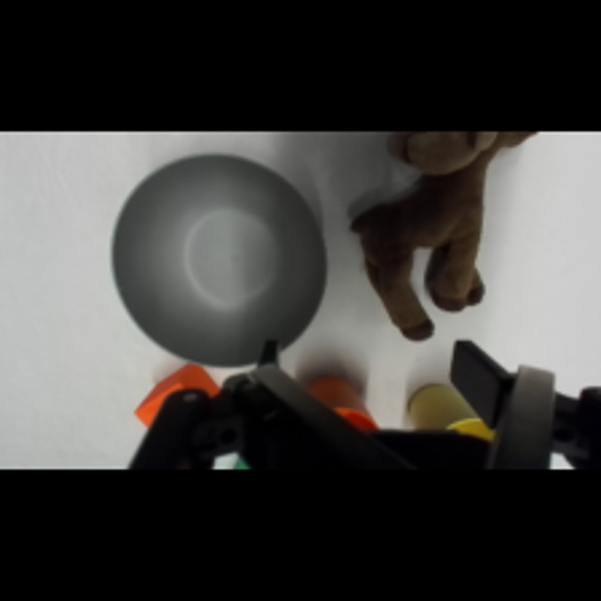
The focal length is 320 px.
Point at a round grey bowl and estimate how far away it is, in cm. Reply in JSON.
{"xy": [215, 258], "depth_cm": 31.9}
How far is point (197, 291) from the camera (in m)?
0.324
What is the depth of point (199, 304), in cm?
32.5
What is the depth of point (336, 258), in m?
0.323
